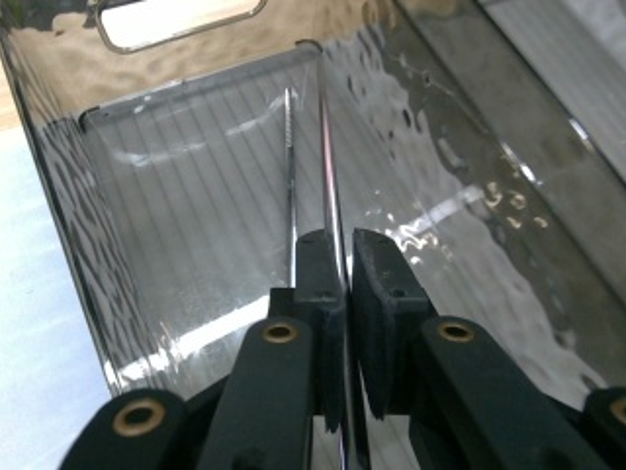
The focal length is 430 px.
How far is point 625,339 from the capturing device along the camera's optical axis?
0.464ft

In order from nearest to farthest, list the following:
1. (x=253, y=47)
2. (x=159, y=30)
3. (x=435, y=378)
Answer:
(x=435, y=378), (x=159, y=30), (x=253, y=47)

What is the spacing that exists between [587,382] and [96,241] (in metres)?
0.20

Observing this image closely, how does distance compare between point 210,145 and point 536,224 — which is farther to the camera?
point 210,145

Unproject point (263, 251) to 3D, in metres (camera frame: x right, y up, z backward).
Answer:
(-0.025, -0.008, -0.213)

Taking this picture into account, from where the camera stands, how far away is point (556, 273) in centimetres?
15.8

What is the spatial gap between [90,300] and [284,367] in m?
0.09

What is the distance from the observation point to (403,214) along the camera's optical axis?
227mm

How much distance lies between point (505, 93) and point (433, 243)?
0.258 feet

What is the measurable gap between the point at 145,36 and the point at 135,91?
3.4 centimetres

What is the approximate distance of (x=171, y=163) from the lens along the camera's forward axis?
0.745 feet

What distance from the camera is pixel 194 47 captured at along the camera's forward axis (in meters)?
0.24

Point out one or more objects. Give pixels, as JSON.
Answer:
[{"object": "thin metal chopstick", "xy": [329, 167]}]

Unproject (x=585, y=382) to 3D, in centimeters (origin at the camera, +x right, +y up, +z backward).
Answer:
(10.7, -5.8, -16.6)

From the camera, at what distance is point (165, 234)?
211 mm

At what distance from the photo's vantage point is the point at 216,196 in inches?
8.73

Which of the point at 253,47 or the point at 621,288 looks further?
the point at 253,47

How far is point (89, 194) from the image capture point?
0.18 metres
